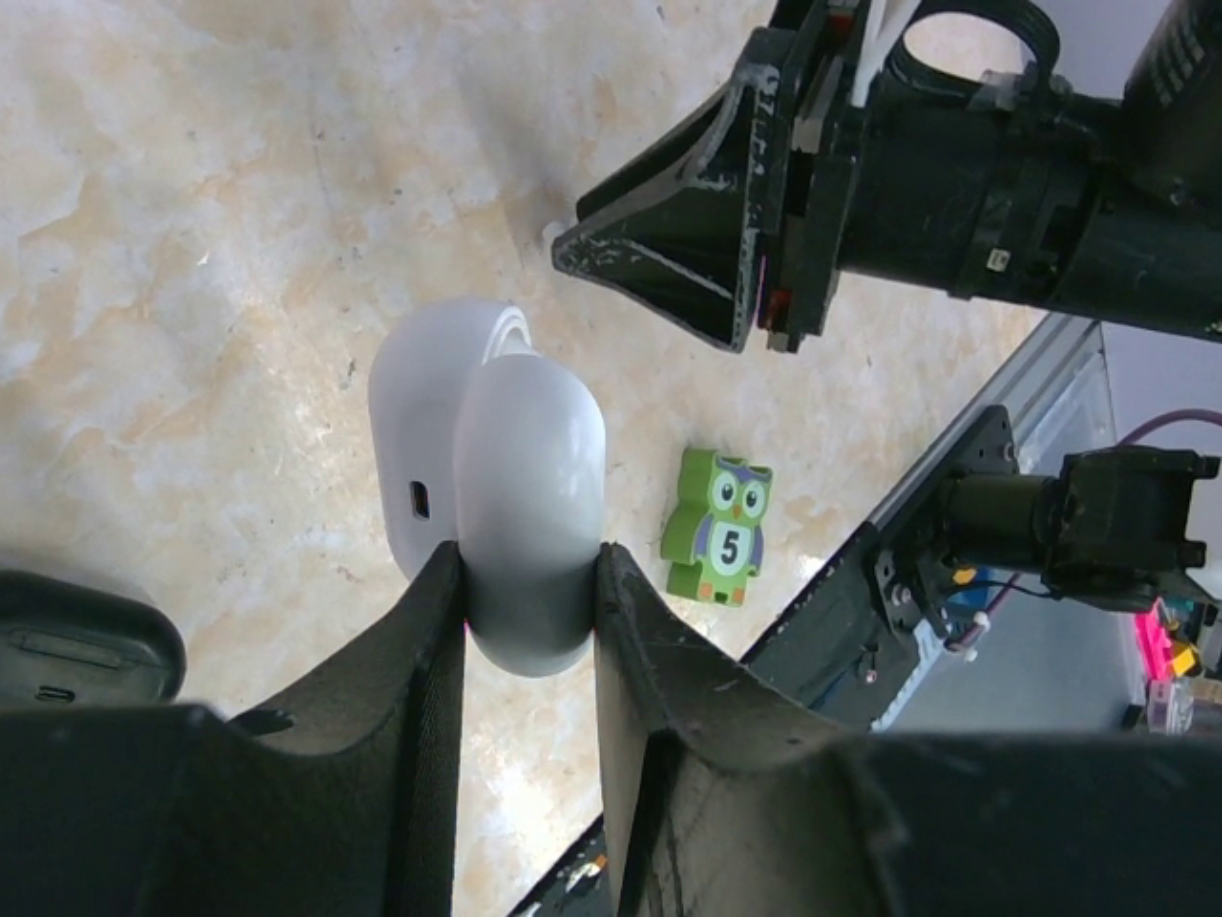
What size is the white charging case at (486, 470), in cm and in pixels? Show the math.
Actual size ≈ 5.9 cm
Edge pixels: (486, 300), (486, 656)
Size in pixels = 656 - 300 = 356 px
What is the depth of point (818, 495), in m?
0.47
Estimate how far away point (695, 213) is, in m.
0.26
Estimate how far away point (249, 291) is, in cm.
26.1
